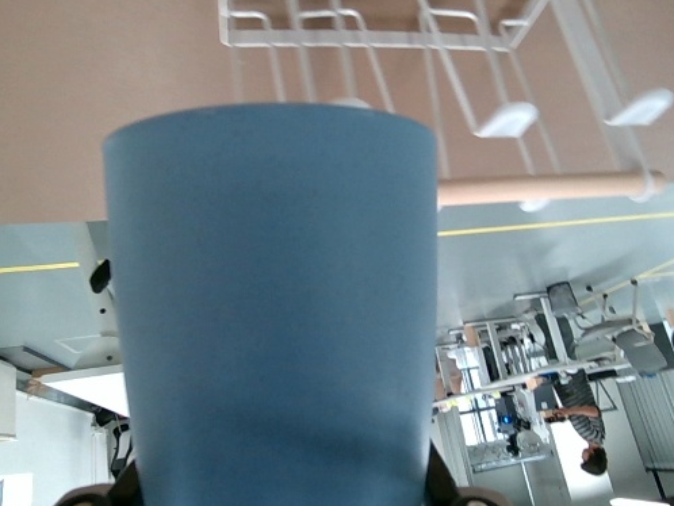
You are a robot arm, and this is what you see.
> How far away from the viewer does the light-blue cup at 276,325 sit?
8.8 cm.
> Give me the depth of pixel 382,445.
9.9 cm.
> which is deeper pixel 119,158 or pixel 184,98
Pixel 184,98.
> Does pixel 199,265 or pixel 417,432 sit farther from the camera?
Pixel 417,432.
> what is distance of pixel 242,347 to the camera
8.8 cm.
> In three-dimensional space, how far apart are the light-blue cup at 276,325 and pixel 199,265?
1.6 cm.
